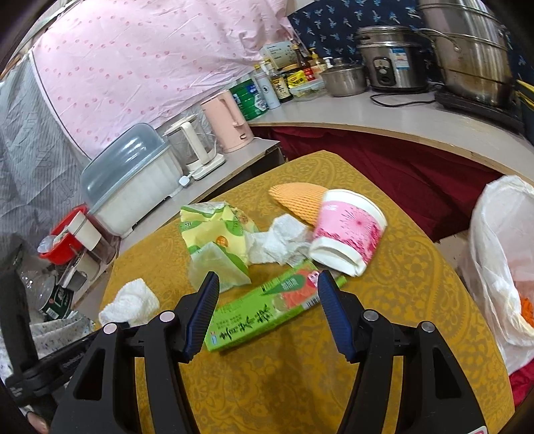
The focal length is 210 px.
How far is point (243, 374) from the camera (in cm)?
17.7
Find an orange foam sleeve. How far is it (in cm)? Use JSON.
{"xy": [297, 200], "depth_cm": 31.3}
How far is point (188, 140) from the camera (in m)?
0.648
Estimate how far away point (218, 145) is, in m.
0.816
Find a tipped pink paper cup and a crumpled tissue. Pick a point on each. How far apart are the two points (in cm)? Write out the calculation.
Tipped pink paper cup: at (347, 237), depth ≈ 20.7 cm
Crumpled tissue: at (280, 240), depth ≈ 24.5 cm
Offset across the image ≈ 6.9 cm
Depth offset = 24.5 − 20.7 = 3.8 cm
Distance = √(offset across the image² + depth offset²) = √(6.9² + 3.8²) = 7.9 cm
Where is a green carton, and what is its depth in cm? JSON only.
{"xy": [264, 314], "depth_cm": 20.1}
